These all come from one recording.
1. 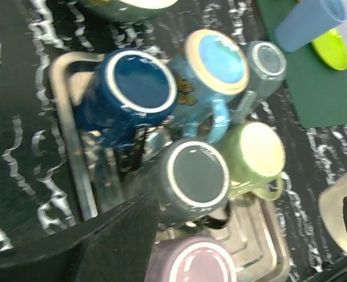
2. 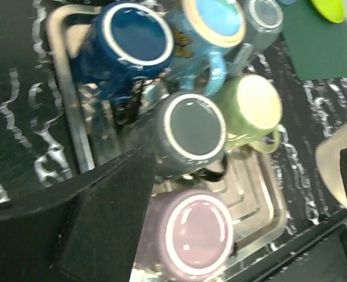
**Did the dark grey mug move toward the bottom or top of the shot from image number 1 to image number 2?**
Top.

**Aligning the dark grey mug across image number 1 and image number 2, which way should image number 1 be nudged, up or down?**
Up.

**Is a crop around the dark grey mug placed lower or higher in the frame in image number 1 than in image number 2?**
Lower.

